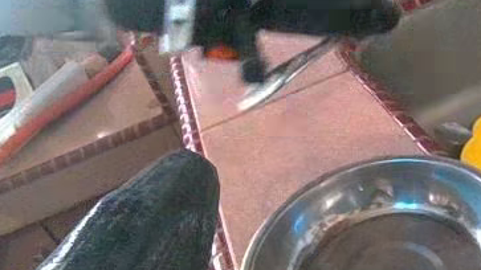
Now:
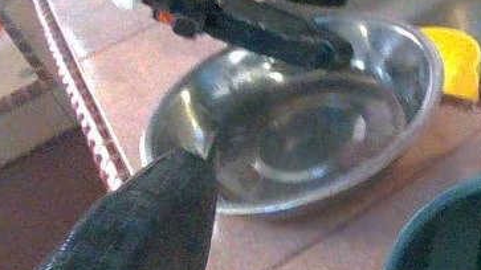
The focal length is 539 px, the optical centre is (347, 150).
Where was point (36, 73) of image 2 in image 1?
[162, 107]
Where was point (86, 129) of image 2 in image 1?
hidden
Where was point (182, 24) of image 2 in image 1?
moved
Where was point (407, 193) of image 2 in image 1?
out of view
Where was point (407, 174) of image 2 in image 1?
out of view
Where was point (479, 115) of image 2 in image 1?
out of view
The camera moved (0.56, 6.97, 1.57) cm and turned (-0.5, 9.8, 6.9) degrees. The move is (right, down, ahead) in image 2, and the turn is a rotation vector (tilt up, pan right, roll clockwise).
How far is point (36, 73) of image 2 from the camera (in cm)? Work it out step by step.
Same point in image 1: (162, 107)
Lens distortion: small
With the camera's turn undone = (162, 107) rotated by (0.5, -9.8, -6.9) degrees = (47, 129)
Disparity in y = 129 - 73 = 56 px
Pixels from centre = 129 - 150 = -21 px
Depth = (focal length * move down - pixels from centre * move ahead) / disparity = (539 * 6.97 - (-21) * 1.57) / 56 = (3756.83 - (-32.97)) / 56 = 3789.8 / 56 = 67.7 cm
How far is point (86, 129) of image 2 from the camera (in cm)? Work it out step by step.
Same point in image 1: hidden, so can't triangulate
Depth ≈ 34.7 cm
